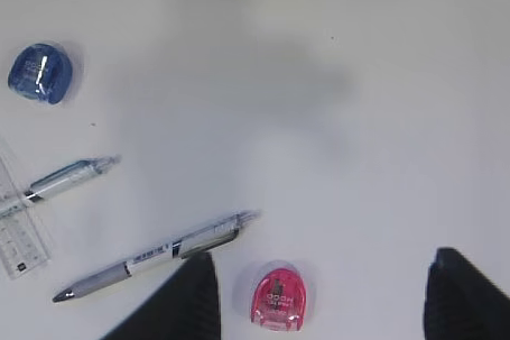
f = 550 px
Q: Hey, how wide's the pink pencil sharpener near x=280, y=294, in cm? Answer in JSON.
A: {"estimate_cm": 3.6}
Q: Camera-to-blue pencil sharpener near x=42, y=73 range, in cm? Answer in JSON.
A: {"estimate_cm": 39.4}
Q: Length of the straight line joining the pink pencil sharpener near x=280, y=294 and the blue pencil sharpener near x=42, y=73, in cm? Answer in JSON.
A: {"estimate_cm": 23.0}
